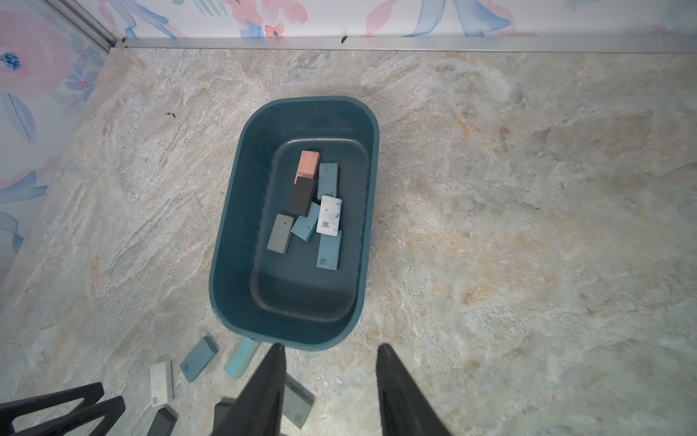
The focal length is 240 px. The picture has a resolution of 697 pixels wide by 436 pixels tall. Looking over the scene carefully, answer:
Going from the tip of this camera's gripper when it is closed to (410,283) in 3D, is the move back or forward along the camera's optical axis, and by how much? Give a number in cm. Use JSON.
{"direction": "forward", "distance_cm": 17.6}

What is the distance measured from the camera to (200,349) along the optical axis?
0.990 feet

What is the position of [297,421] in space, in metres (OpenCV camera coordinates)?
(-0.037, 0.200, 0.257)

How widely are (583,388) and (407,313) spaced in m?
0.16

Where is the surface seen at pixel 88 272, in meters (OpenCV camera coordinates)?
(-0.384, 0.081, 0.386)

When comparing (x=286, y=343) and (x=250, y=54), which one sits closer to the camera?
(x=286, y=343)

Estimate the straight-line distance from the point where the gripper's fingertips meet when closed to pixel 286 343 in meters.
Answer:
0.14

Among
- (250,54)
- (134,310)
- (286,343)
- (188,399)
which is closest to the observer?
(286,343)

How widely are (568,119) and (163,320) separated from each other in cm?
54.9

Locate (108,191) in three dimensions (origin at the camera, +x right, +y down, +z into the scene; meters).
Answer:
(-0.382, -0.042, 0.417)

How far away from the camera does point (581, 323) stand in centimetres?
22.9

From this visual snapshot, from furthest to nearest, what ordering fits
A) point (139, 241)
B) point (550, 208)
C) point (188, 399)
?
point (139, 241)
point (188, 399)
point (550, 208)

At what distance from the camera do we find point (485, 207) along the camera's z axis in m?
0.27

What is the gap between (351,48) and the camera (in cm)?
37.9

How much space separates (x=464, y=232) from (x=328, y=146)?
0.19 m

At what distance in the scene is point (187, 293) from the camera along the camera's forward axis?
33.5 centimetres

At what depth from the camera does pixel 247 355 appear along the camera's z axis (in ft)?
0.93

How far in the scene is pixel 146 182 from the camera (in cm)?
40.0

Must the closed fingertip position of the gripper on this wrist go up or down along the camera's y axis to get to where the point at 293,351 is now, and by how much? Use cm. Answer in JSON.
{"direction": "down", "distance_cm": 9.4}

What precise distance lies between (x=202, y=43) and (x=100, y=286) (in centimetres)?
42.5

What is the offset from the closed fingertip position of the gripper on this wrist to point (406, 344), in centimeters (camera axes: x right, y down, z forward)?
(7.8, 7.4, 16.4)

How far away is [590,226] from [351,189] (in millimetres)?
248

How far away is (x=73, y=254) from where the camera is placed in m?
0.40

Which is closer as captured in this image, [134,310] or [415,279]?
[415,279]

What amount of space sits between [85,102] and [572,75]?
0.86m

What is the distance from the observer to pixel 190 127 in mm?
404

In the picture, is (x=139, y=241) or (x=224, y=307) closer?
(x=224, y=307)
